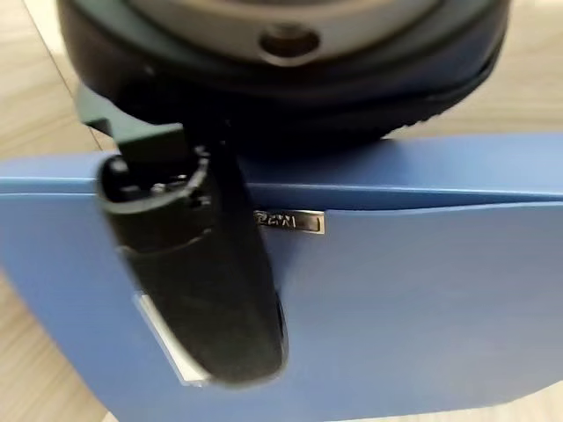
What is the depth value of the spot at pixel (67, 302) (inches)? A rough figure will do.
roughly 5 inches
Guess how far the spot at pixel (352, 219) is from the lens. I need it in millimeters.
roughly 87 millimeters
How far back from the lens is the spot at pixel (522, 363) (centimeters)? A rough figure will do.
roughly 14 centimeters
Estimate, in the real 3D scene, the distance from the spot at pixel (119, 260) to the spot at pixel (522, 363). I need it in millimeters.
roughly 199 millimeters
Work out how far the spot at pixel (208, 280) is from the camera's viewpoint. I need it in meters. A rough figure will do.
roughly 0.07 meters
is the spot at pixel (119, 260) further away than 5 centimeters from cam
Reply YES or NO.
YES
